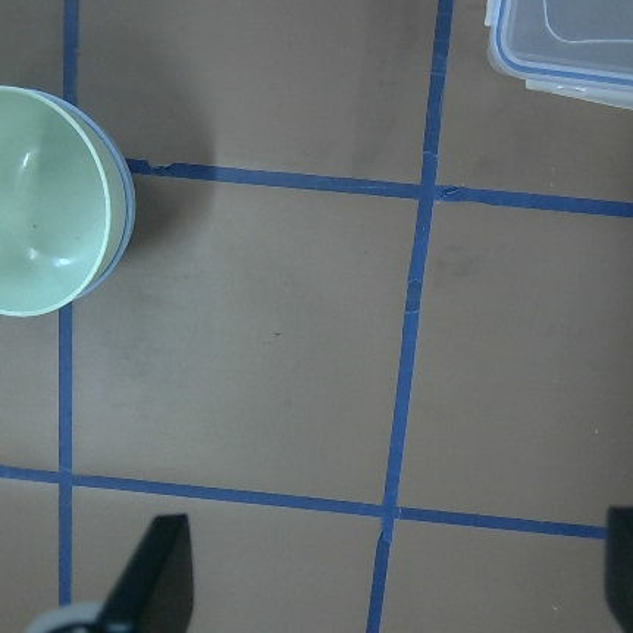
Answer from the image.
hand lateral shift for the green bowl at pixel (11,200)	0.244 m to the left
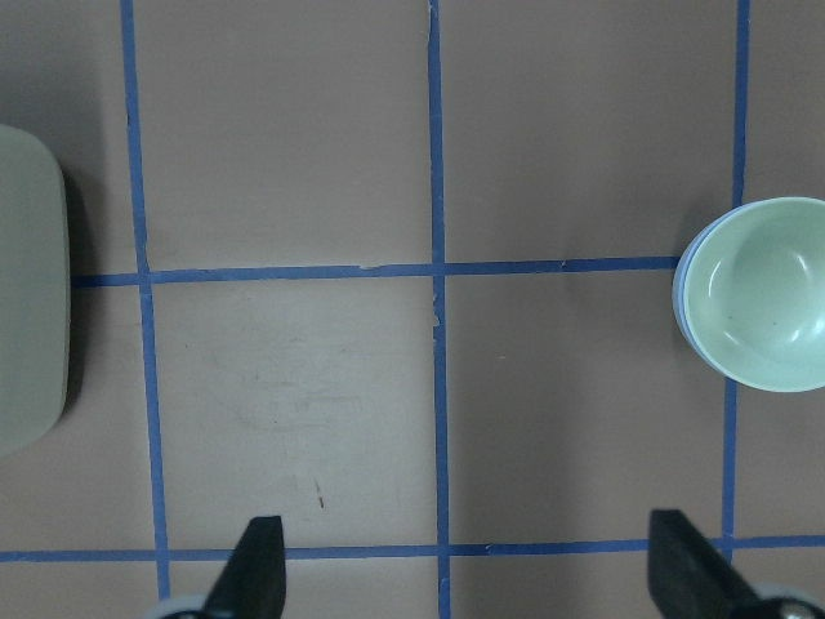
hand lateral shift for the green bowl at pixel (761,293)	0.267 m to the right
